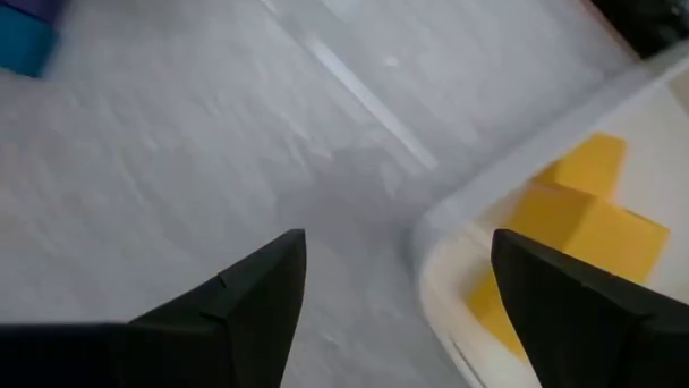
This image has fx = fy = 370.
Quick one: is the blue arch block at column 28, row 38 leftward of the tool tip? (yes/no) Yes
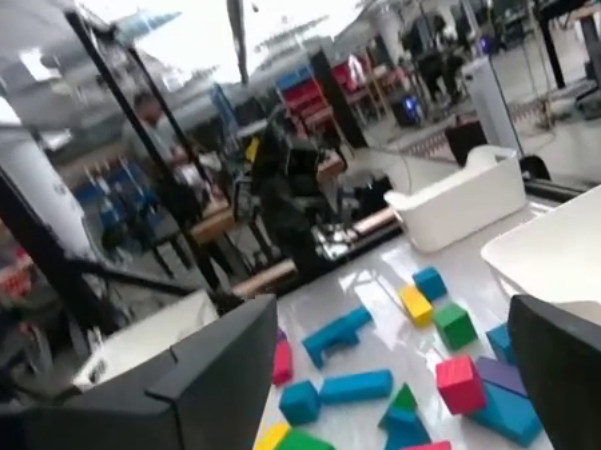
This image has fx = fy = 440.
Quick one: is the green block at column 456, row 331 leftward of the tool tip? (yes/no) No
